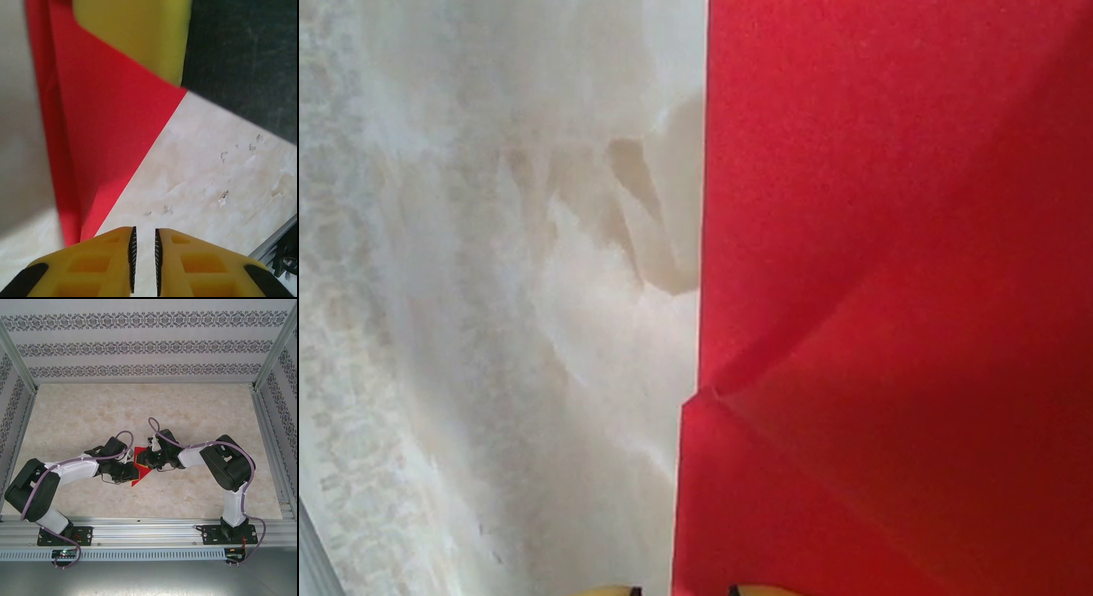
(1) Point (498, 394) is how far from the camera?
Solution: 16.7 centimeters
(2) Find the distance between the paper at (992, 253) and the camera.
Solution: 6.2 centimeters
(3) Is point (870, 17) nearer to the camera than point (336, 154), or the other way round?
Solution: point (870, 17)
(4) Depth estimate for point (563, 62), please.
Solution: 11.9 centimeters
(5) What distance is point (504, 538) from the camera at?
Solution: 18.1 centimeters
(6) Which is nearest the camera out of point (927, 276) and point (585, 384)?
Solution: point (927, 276)
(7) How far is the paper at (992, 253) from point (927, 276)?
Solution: 0.7 centimeters
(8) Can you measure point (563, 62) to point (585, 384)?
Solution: 5.3 centimeters
